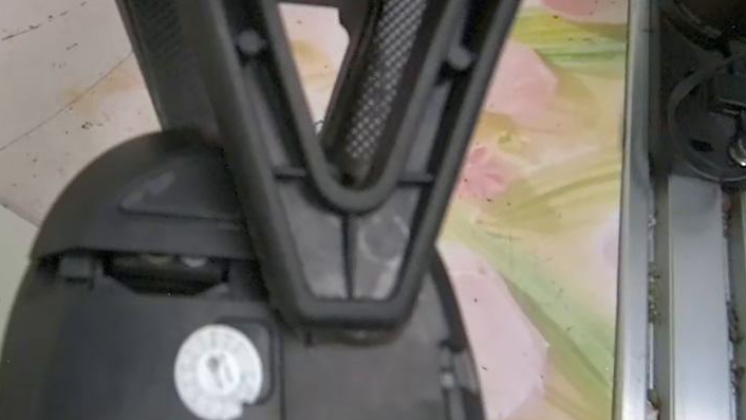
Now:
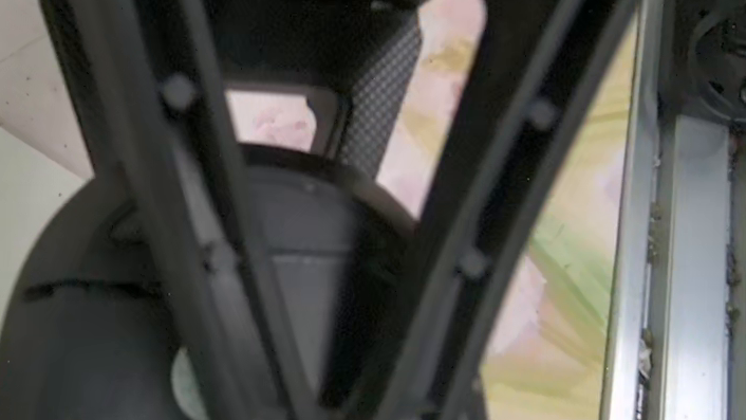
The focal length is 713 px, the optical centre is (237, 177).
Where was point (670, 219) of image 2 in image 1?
[669, 278]
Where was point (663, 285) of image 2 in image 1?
[666, 344]
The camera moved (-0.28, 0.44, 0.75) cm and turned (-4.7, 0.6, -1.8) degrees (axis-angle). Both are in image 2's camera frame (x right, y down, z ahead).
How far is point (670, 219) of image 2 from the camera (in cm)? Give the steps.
In image 1: (669, 278)
Lens distortion: small
With the camera's turn undone = (669, 278) rotated by (4.7, -0.6, 1.8) degrees = (653, 232)
Disparity in x = 653 - 670 = -17 px
Pixels from centre = 653 - 237 = 416 px
Depth = (focal length * move right - pixels from centre * move ahead) / disparity = (713 * (-0.28) - 416 * 0.75) / (-17) = (-199.64 - 312) / (-17) = -511.64 / (-17) = 30.1 cm
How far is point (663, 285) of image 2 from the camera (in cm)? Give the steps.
In image 1: (666, 344)
Lens distortion: small, but non-square pixels can throw off triangulation
Depth by eye ~ 28.0 cm
